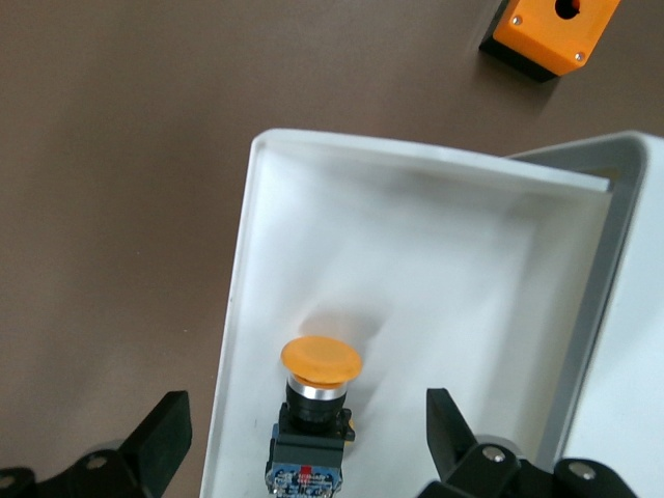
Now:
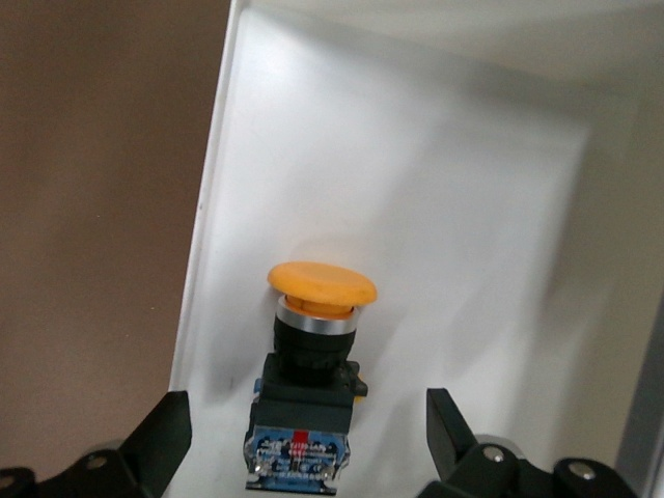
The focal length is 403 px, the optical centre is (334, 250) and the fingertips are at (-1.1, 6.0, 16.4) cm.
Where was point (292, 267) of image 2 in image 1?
[298, 347]
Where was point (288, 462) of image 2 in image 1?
[297, 487]
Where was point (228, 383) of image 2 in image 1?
[253, 423]
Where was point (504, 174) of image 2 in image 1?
[467, 264]
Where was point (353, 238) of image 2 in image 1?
[346, 316]
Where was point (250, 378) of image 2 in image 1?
[269, 420]
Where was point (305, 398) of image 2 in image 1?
[308, 443]
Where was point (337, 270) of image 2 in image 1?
[333, 345]
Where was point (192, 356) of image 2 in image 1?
[225, 404]
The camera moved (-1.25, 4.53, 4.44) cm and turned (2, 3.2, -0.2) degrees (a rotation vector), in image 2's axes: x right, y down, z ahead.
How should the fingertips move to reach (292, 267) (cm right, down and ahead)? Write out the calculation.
Same point in image 1: (298, 347)
Lens distortion: small
With the camera's turn undone = (298, 347) rotated by (-2, -3.2, 0.2) degrees = (274, 363)
Parallax in y = 363 - 267 = 96 px
Pixels from centre = 363 - 250 = 113 px
Depth = (focal length * move down - pixels from centre * move ahead) / parallax = (403 * 4.53 - 113 * 4.44) / 96 = (1825.59 - 501.72) / 96 = 1323.87 / 96 = 13.8 cm
Right of the camera = (x - centre x) * depth / focal length = (292 - 334) * 13.8 / 403 = -1.4 cm
Down from the camera = (y - centre y) * depth / focal length = (267 - 250) * 13.8 / 403 = 0.6 cm
From the fingertips = (right, down, depth) - fingertips = (-1.4, 0.6, 13.8) - (-1.1, 6.0, 16.4) = (-0.3, -5.4, -2.6) cm
Is that point where the fingertips would close? no
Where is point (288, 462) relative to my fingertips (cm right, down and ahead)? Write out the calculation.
Same point in image 1: (297, 487)
Lens distortion: small
With the camera's turn undone = (297, 487) rotated by (-2, -3.2, 0.2) degrees = (272, 508)
Parallax in y = 508 - 462 = 46 px
Pixels from centre = 508 - 250 = 258 px
Depth = (focal length * move down - pixels from centre * move ahead) / parallax = (403 * 4.53 - 258 * 4.44) / 46 = (1825.59 - 1145.52) / 46 = 680.07 / 46 = 14.8 cm
Right of the camera = (x - centre x) * depth / focal length = (288 - 334) * 14.8 / 403 = -1.7 cm
Down from the camera = (y - centre y) * depth / focal length = (462 - 250) * 14.8 / 403 = 7.8 cm
From the fingertips = (right, down, depth) - fingertips = (-1.7, 7.8, 14.8) - (-1.1, 6.0, 16.4) = (-0.6, 1.8, -1.6) cm
Is that point where the fingertips would close? maybe
